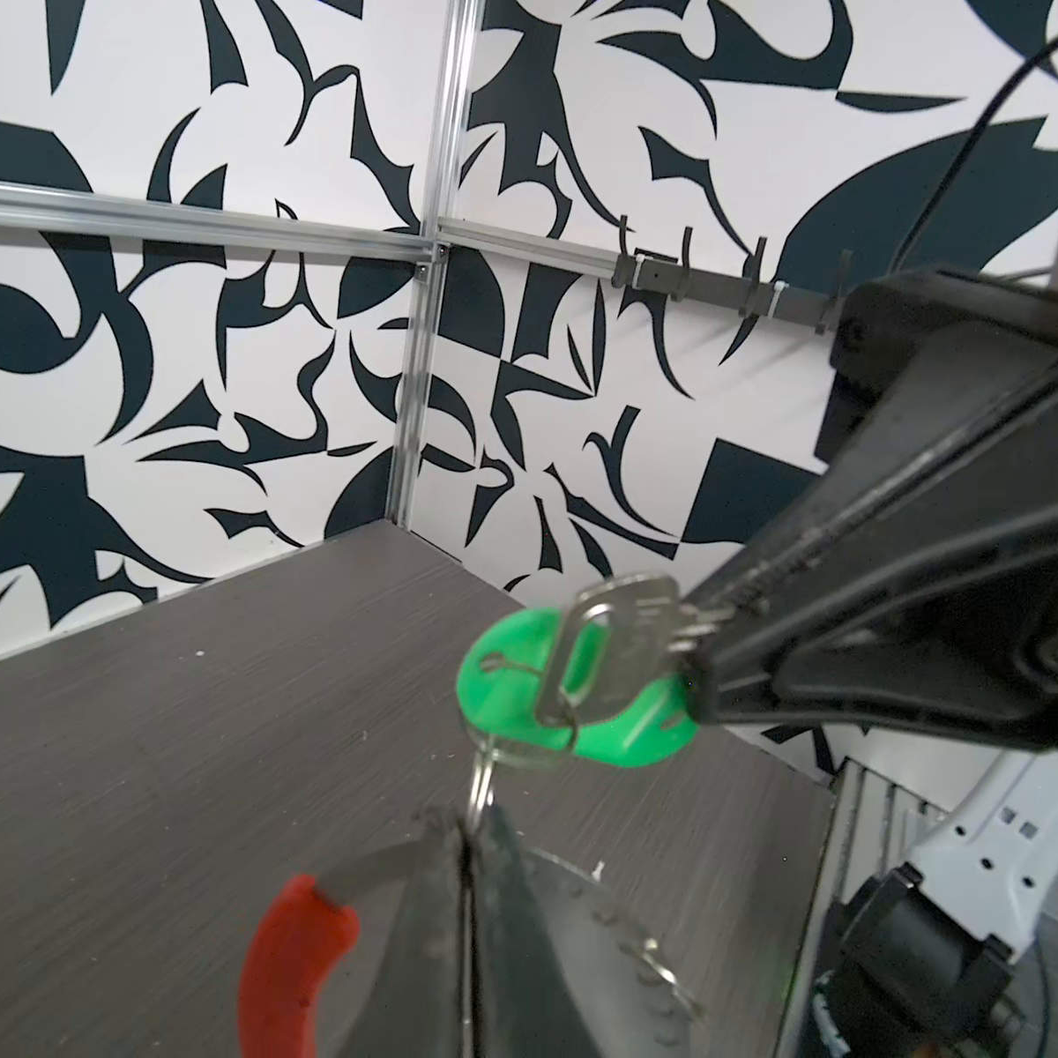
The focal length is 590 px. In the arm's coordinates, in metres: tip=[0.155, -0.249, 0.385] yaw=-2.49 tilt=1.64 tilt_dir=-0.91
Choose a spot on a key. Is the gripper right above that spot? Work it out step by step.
Key: at (640, 633)
Going straight down, the gripper lands at: (458, 847)
Error right in the image ≈ 0.019 m
Error up in the image ≈ 0.004 m
Image right, in the arm's axes = (cos(yaw), sin(yaw)) = (cos(-2.49), sin(-2.49)) = (-0.795, -0.606)
Image up, in the arm's axes = (-sin(yaw), cos(yaw)) = (0.606, -0.795)
Move = error right × image right + error up × image up = 0.019 × (-0.795, -0.606) + 0.004 × (0.606, -0.795) = (-0.013, -0.015) m
New position = tip + move = (0.155, -0.249) + (-0.013, -0.015) = (0.142, -0.264) m
Distance to move = √((-0.013)² + (-0.015)²) = 0.01985 m
Lined up (within 0.02 m)? 0.01985 < 0.02, so yes
